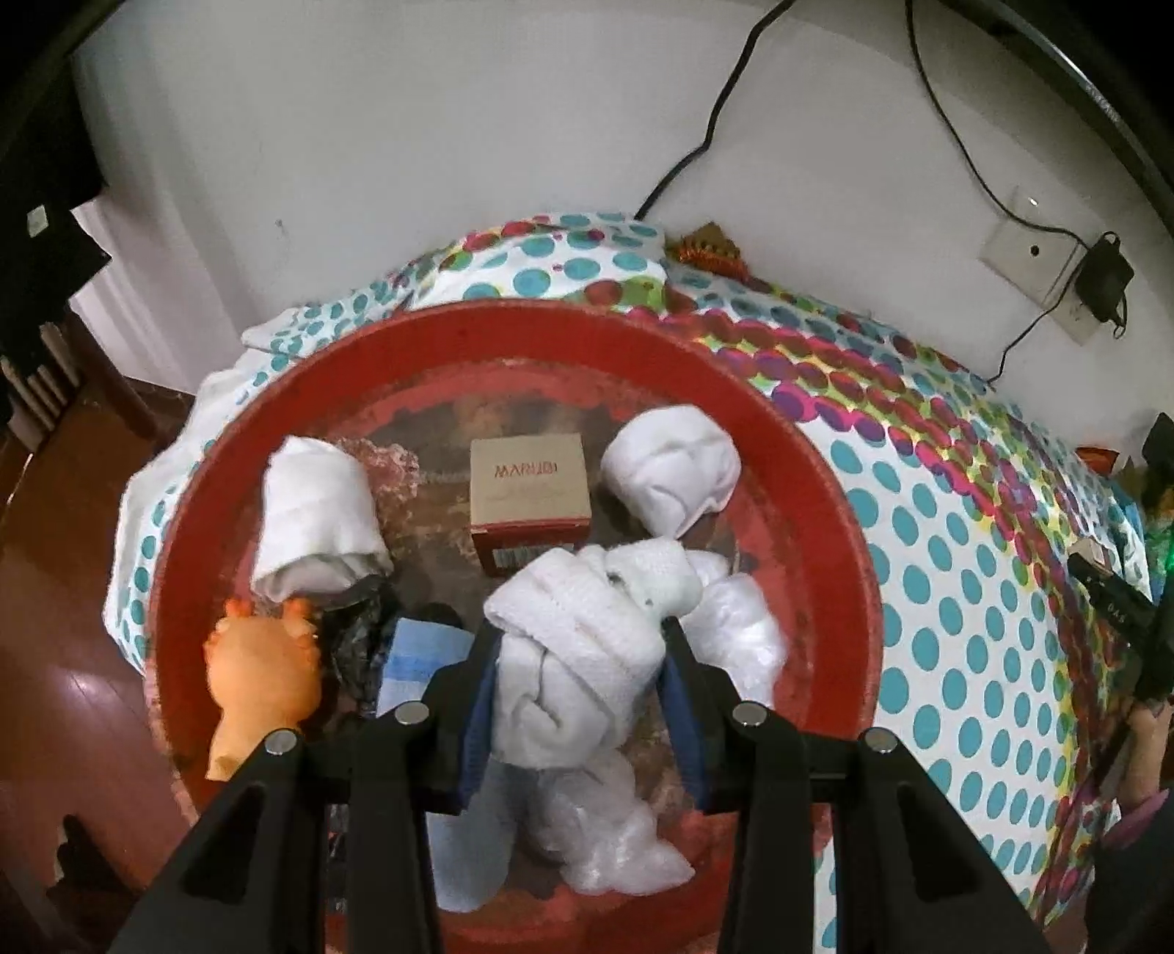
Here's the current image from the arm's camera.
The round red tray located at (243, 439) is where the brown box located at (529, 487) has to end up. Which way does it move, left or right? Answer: Left.
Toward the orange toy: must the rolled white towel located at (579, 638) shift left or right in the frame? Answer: Left.
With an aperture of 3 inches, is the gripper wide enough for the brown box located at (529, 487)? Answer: Yep.
